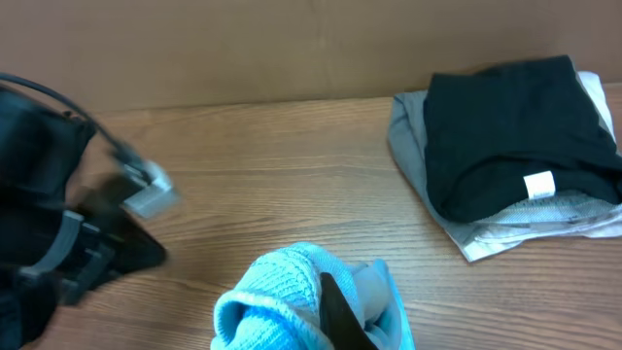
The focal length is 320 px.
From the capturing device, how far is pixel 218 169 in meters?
0.638

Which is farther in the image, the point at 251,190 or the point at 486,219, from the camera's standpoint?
the point at 251,190

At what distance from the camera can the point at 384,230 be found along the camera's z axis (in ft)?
1.692

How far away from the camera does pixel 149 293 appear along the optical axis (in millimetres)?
557

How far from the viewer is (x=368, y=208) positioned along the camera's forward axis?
21.16 inches

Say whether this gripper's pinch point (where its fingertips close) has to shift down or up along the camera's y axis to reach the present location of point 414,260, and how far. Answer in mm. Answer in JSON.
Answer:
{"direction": "down", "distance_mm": 99}

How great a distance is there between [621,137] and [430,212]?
0.340 m

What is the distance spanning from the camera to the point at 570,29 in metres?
0.468

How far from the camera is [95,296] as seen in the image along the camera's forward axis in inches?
22.74

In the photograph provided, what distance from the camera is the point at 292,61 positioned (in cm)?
57.2

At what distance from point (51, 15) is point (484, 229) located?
0.757 metres

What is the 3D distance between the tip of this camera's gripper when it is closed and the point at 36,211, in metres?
0.259

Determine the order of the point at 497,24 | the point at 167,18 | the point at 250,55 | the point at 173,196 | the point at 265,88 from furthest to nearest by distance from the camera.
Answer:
the point at 265,88 > the point at 250,55 > the point at 167,18 > the point at 497,24 > the point at 173,196

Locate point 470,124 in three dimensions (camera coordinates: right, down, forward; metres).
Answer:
(0.205, -0.061, 0.396)

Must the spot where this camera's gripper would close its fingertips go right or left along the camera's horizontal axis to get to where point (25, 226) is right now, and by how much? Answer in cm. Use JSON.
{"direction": "left", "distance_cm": 21.4}

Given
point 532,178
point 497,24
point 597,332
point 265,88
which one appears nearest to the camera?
point 532,178

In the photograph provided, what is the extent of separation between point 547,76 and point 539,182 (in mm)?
166

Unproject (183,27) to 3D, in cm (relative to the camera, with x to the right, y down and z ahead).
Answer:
(-20.7, -24.1, 51.8)

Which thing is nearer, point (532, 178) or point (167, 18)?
point (532, 178)

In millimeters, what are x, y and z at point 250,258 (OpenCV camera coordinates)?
(-100, 146, 545)

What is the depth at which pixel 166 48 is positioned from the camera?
0.565 meters

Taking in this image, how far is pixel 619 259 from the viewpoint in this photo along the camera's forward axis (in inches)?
16.94

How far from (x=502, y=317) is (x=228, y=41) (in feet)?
1.960

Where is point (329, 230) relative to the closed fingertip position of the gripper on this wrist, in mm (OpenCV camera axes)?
(37, 62, 441)

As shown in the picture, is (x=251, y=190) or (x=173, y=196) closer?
(x=173, y=196)

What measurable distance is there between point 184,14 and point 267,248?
40.4cm

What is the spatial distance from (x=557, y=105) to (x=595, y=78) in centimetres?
18.2
